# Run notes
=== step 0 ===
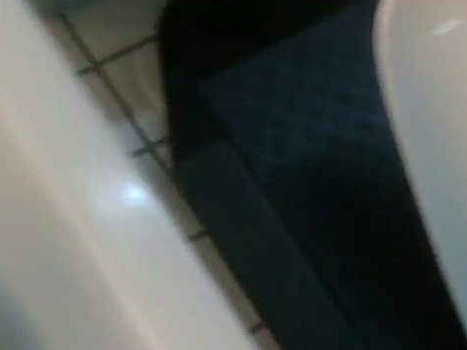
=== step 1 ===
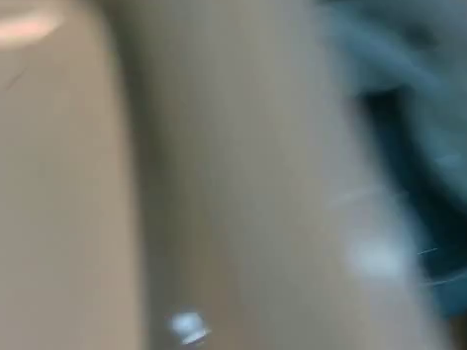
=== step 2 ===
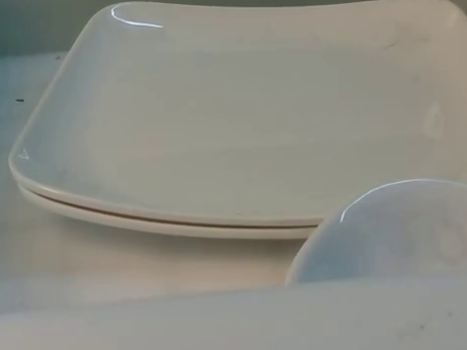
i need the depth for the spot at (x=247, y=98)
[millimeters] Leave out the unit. 500
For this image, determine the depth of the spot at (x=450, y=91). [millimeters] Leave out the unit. 492
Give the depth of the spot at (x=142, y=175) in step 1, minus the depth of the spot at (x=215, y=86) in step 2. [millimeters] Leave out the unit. -109
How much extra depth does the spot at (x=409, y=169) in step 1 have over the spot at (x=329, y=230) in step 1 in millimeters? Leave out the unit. 147
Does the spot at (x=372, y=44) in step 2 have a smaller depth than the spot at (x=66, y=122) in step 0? nope
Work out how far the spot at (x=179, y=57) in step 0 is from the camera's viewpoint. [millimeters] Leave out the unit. 350
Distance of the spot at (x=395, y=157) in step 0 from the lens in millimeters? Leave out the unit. 350
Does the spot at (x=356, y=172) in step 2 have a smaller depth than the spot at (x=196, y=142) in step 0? nope
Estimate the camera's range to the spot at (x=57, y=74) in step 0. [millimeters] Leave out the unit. 194
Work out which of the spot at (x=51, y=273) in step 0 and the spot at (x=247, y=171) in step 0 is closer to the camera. spot at (x=51, y=273) in step 0
